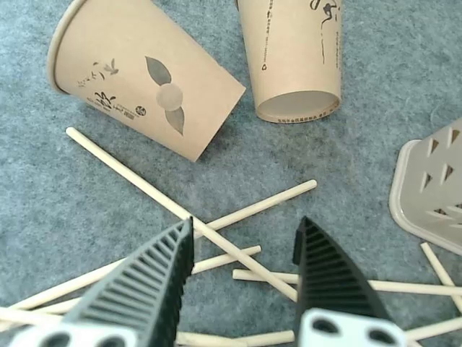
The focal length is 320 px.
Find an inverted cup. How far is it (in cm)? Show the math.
Location: (296, 58)
Opposite edges: (247, 61), (341, 61)
Size in pixels = 341 − 247 = 94 px
Real size ≈ 5.1 cm
Depth = focal length × real size ÷ size in pixels = 320 × 5.1 ÷ 94 = 17.4 cm
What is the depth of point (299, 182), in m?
0.200
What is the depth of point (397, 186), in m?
0.205
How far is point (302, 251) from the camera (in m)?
0.109
